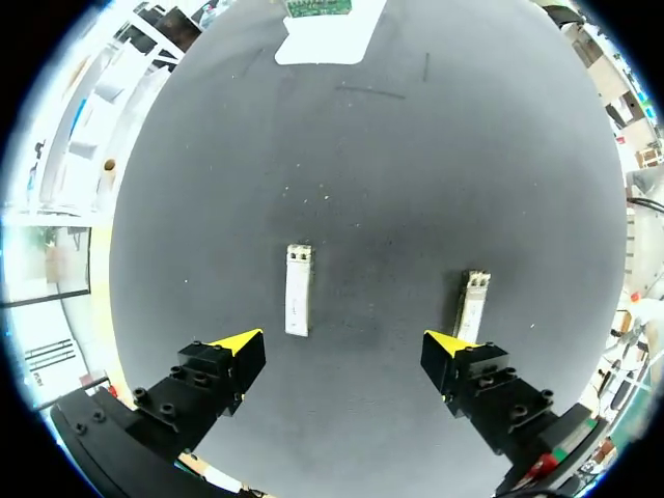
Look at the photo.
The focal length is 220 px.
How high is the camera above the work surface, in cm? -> 13.2
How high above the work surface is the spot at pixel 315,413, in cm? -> 0.0
